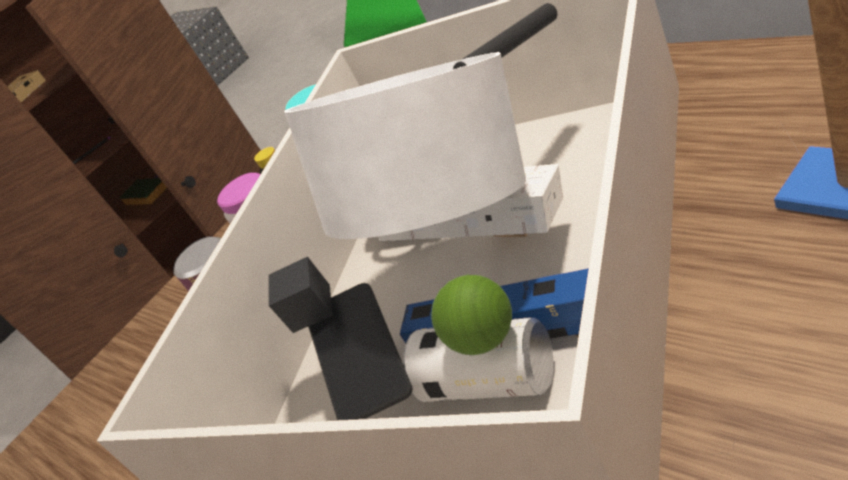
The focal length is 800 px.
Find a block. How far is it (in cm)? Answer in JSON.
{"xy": [299, 295], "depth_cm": 74.5}
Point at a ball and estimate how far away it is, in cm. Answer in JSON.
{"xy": [471, 315], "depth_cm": 63.4}
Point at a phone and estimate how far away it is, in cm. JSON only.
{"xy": [359, 356], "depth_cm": 73.1}
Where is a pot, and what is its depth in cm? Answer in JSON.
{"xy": [415, 142], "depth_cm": 63.8}
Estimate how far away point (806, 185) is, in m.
0.736
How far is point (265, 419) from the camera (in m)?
0.812
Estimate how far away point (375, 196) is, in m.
0.655
